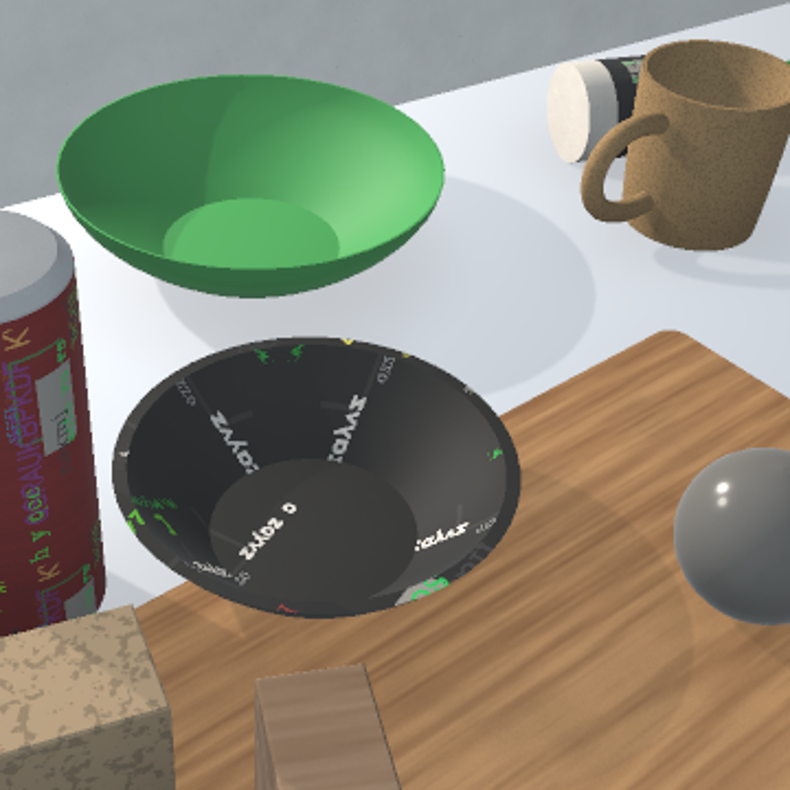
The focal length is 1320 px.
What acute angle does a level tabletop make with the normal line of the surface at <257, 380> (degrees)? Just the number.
38
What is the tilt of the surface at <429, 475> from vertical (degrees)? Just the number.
41
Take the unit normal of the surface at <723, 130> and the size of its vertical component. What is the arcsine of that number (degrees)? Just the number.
1
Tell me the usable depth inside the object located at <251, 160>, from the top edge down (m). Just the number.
0.04
